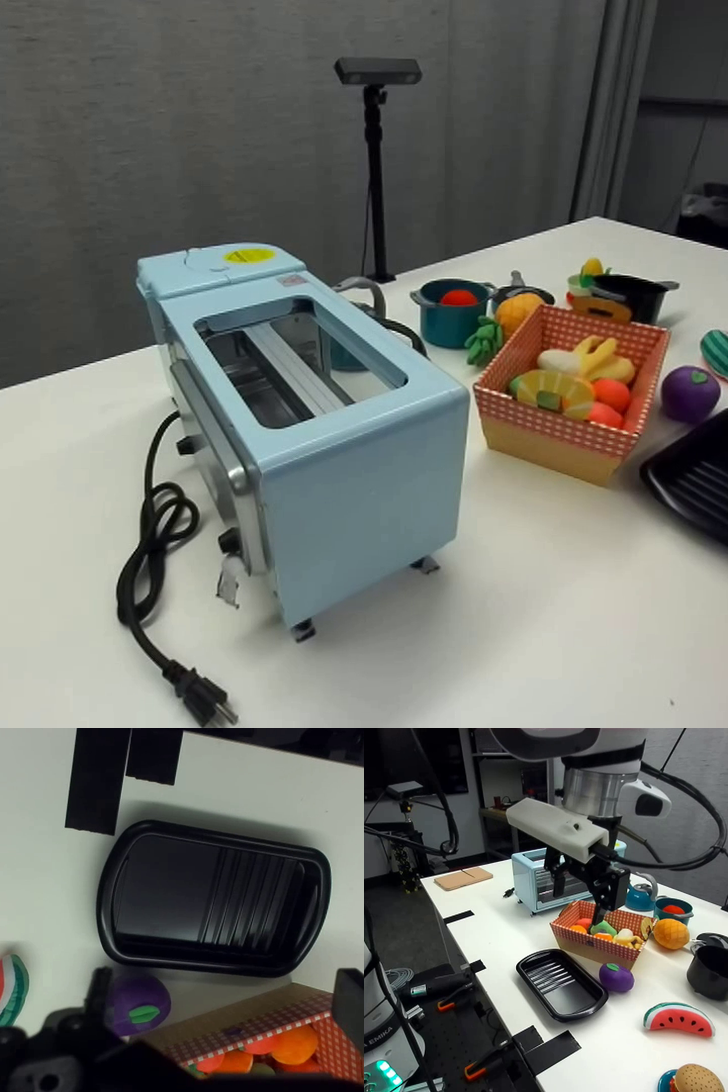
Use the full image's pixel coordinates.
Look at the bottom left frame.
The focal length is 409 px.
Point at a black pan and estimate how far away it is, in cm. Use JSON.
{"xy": [196, 894], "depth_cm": 45.3}
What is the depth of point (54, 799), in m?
0.408
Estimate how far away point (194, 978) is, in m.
0.491
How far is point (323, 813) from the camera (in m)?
0.464
